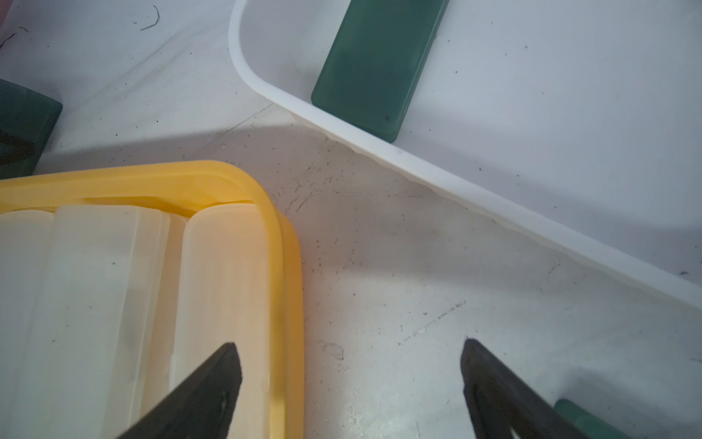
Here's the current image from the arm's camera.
**depth of point (x=483, y=418)
Tell me briefly.**
In camera coordinates, point (x=483, y=418) has a depth of 8.2 centimeters.

**Tell me the distance from the viewpoint to point (x=192, y=65). Tell me briefly.**
The depth at point (x=192, y=65) is 24.8 centimeters.

**Taking point (x=87, y=180) as the reference, how far behind it is point (x=126, y=23) in depth? Answer in a sentence.**
The depth of point (x=126, y=23) exceeds that of point (x=87, y=180) by 11.7 centimeters.

**Any idea how far point (x=178, y=146) is from point (x=606, y=32)? Answer in a sentence.**
A straight line from point (x=178, y=146) to point (x=606, y=32) would be 36.0 centimeters long.

**What's the depth of point (x=178, y=146) in this frame? Tell me briefly.**
The depth at point (x=178, y=146) is 23.6 centimeters.

**How far away from the viewer does point (x=606, y=32) sit? Answer in a sentence.**
The estimated depth of point (x=606, y=32) from the camera is 17.8 centimeters.

